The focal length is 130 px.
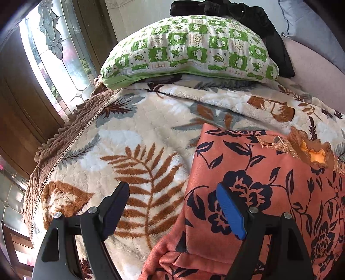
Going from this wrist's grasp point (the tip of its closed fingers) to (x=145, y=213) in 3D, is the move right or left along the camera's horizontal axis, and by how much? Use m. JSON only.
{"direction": "left", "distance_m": 0.033}

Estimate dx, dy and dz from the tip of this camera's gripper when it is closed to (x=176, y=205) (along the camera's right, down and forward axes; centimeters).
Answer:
(0.6, 3.3, 1.8)

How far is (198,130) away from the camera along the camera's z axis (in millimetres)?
219

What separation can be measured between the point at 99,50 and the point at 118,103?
2.110 feet

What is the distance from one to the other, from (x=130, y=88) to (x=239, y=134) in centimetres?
33.7

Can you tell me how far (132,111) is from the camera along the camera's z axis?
295 mm

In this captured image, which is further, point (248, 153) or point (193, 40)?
point (193, 40)

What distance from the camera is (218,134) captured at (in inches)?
6.78

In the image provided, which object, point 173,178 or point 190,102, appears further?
point 190,102

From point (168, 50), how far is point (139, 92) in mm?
148

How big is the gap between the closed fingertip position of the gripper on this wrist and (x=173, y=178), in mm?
41

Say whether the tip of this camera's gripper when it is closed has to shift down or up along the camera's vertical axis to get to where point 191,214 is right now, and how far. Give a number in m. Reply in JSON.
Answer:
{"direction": "down", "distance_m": 0.030}

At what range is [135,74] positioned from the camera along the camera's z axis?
11.75 inches

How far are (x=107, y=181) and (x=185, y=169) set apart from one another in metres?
0.12

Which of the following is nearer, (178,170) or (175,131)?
(178,170)

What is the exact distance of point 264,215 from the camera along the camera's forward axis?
6.2 centimetres

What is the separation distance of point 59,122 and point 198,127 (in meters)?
0.75

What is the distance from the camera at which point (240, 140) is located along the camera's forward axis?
0.17m

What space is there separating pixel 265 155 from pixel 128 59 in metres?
0.35

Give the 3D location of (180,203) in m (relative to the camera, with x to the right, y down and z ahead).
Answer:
(0.010, 0.066, 0.149)

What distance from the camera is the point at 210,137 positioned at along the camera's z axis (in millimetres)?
169

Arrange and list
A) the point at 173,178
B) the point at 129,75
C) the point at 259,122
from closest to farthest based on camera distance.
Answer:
the point at 173,178 < the point at 259,122 < the point at 129,75

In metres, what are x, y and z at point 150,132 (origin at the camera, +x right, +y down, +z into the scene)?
(-0.040, -0.029, 0.238)

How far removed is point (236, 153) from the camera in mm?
152

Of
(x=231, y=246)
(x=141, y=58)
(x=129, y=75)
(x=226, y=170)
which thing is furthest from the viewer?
(x=129, y=75)

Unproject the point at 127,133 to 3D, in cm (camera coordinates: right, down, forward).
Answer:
(-8.9, -3.0, 25.1)

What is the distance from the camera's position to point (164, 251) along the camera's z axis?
0.10m
